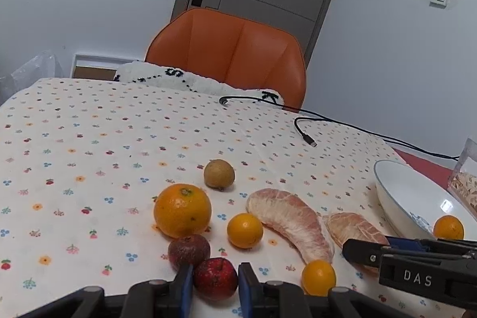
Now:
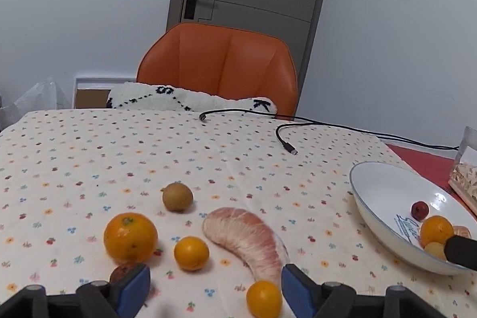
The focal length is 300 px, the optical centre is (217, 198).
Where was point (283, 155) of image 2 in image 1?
[304, 146]
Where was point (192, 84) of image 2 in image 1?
[200, 69]
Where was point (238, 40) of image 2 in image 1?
[250, 31]
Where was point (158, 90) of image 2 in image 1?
[168, 72]
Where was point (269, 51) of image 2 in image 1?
[281, 45]
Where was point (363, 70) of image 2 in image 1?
[365, 74]
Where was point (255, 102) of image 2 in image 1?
[264, 94]
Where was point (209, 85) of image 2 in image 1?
[217, 72]
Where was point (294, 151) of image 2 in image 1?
[313, 144]
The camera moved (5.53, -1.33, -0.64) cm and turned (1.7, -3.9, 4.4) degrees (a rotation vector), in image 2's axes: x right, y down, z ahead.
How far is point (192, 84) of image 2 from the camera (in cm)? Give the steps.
Same point in image 1: (200, 69)
Lens distortion: too large to triangulate
Depth by eye ~ 87.6 cm
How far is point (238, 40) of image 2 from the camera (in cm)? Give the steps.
Same point in image 1: (250, 31)
Lens distortion: too large to triangulate
Depth by eye ~ 84.8 cm
